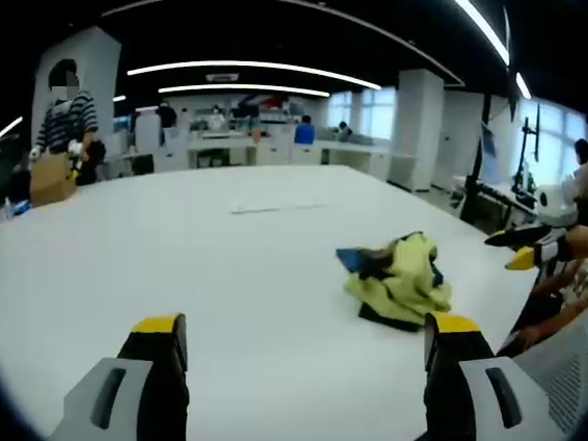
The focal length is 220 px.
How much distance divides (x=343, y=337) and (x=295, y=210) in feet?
1.353

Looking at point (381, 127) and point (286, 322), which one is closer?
point (286, 322)

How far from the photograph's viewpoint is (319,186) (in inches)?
33.13

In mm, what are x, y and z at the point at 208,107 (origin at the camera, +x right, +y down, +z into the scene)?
(-2319, -3008, 5037)

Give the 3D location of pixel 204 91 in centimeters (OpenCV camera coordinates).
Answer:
(-243.6, -344.8, 481.0)

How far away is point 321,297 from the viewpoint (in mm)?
298

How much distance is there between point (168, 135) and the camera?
1.991m

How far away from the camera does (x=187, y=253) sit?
0.373 m

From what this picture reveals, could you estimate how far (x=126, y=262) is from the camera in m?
0.318

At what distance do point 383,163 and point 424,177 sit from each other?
1388 mm

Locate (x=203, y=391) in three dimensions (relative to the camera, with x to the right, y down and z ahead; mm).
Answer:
(-91, 165, 153)

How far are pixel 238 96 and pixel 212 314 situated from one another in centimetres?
619.1

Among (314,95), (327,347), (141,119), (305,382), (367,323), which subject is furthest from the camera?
(314,95)

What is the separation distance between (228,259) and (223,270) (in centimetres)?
3.5

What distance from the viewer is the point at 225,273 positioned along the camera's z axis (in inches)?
13.22

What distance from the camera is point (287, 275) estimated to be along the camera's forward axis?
0.344 metres

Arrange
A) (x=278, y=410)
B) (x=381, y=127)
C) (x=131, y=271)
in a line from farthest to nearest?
1. (x=381, y=127)
2. (x=131, y=271)
3. (x=278, y=410)

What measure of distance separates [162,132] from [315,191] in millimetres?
2107

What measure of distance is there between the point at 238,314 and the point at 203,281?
90mm

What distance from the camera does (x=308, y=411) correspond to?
5.74 inches

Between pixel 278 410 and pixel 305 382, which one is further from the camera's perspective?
pixel 305 382

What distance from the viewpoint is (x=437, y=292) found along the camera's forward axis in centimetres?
23.9

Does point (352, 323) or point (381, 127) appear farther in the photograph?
point (381, 127)
